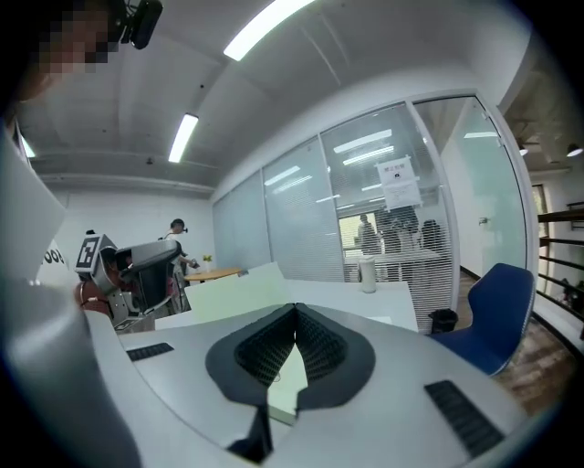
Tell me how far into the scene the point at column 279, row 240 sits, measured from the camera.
192 centimeters.
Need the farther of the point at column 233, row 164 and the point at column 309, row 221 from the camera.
The point at column 233, row 164.
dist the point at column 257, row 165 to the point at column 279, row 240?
135 centimeters.
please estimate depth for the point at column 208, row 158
288 centimeters.
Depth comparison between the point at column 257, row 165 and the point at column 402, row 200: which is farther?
The point at column 257, row 165.
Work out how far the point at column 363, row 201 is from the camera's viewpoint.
125 centimeters.
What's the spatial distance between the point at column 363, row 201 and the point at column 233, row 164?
274 centimeters.
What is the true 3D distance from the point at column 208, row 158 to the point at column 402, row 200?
402 centimeters.
